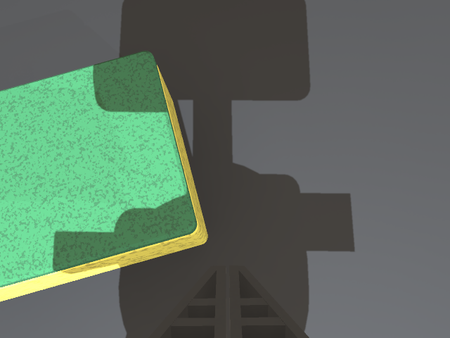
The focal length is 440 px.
What left-right and up-down translation of the end effector aligns it with the sponge at (92, 175), leaving depth alone (cm)? Return JSON. Count left and down as positive. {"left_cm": 4.2, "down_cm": -0.5}
Is the arm lined up on the spot at (444, 96), give or take 4 centimeters? Return JSON. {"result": false}
Report the horizontal and vertical correction that brings the gripper in line with the spot at (292, 108). Use cm. Return JSON. Count left and down as positive. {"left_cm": -2.7, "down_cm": -1.2}
Where's the spot at (163, 298) relative to you, gripper frame, all three ways (cm)? Return JSON. Use signs: + is left and down and forward. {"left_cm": 2.4, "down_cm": 4.8, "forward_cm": 5.8}
